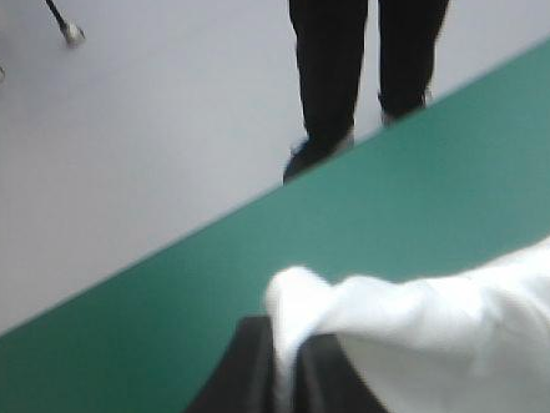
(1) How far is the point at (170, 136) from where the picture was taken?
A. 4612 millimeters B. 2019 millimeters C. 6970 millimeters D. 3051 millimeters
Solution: B
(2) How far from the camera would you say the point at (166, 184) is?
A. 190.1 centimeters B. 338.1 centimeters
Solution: A
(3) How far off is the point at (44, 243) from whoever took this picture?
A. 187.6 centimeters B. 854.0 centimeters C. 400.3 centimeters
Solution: A
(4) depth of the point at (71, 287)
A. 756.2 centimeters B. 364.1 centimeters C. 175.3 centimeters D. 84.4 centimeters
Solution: C
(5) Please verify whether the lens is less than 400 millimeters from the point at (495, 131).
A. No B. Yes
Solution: A
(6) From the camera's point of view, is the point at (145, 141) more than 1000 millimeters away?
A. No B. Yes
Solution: B
